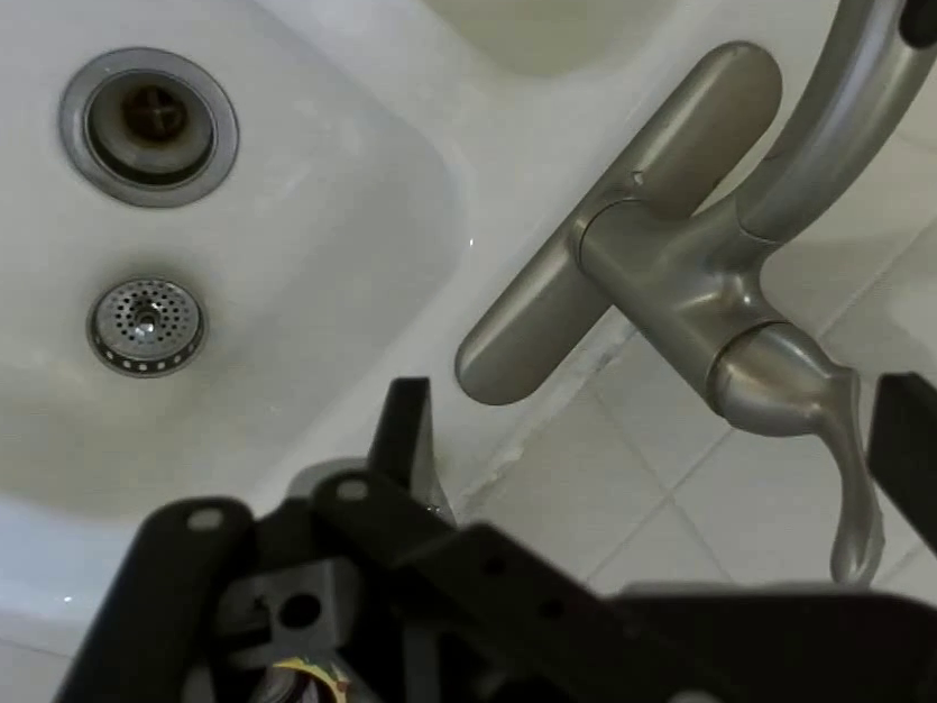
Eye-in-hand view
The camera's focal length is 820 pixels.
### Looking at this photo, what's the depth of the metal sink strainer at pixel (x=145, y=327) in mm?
610 mm.

